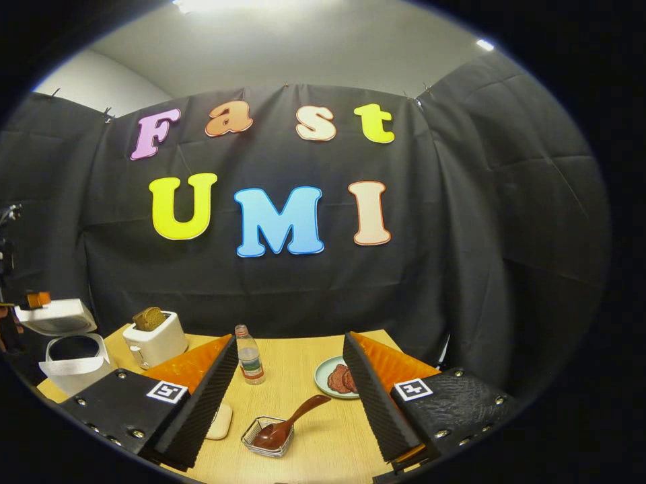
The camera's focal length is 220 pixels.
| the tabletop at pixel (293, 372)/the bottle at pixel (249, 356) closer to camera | The bottle |
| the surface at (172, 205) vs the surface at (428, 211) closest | The surface at (172, 205) |
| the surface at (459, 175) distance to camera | 86.9 centimetres |
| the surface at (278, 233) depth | 87.1 centimetres |
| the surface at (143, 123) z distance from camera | 64.9 centimetres |
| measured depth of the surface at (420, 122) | 96.9 centimetres |
